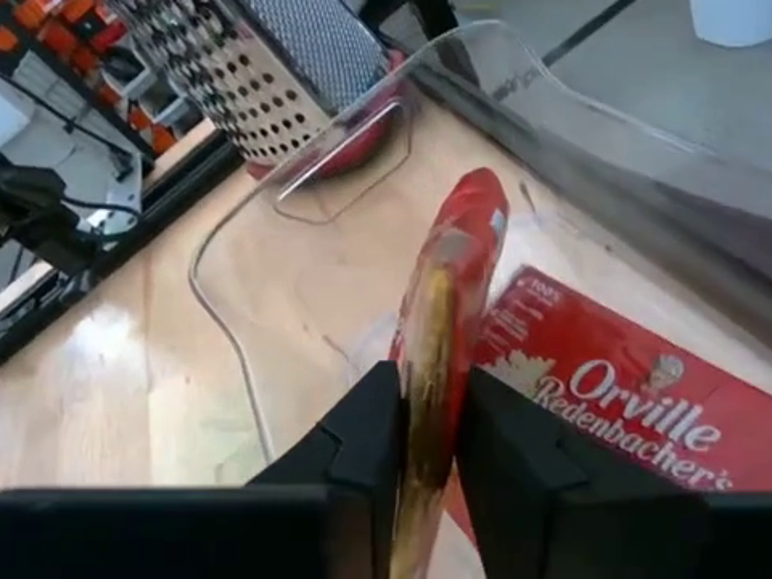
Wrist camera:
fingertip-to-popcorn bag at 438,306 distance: 2.7 cm
